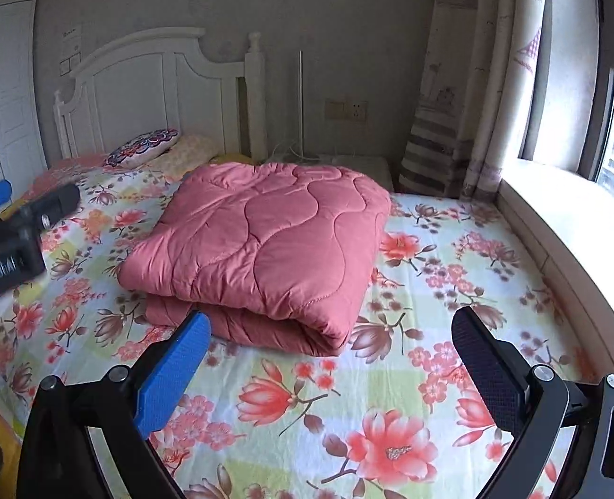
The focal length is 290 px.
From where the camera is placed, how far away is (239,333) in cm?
27.9

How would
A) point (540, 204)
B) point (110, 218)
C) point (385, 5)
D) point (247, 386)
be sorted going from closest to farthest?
point (247, 386), point (540, 204), point (110, 218), point (385, 5)

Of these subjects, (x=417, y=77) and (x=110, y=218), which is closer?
(x=110, y=218)

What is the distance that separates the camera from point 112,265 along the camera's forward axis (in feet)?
1.342

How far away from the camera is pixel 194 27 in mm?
956

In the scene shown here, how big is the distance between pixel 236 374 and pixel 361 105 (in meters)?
1.142

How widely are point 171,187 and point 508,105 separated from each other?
2.495ft

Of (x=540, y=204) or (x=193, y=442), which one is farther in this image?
(x=540, y=204)

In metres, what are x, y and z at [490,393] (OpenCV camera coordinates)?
(0.056, 0.047, 0.070)

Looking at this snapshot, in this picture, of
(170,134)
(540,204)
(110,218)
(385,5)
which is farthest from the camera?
(170,134)

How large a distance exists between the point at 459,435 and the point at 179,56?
153.2 cm

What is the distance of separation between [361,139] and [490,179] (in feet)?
2.508

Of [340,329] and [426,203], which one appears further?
[426,203]

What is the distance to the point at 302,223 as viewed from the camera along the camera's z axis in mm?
290

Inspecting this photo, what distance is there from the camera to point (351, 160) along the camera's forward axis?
3.797 feet

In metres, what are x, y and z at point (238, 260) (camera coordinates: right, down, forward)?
(-0.060, 0.010, 0.250)

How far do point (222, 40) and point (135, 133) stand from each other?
68.1 cm

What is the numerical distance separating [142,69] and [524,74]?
1.546 meters

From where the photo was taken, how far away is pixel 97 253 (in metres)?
0.430

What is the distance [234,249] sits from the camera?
0.259 metres

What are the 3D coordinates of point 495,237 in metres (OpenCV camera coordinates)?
(0.330, -0.017, 0.435)

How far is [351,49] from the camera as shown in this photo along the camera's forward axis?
0.962 meters

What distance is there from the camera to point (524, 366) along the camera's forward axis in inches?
2.48
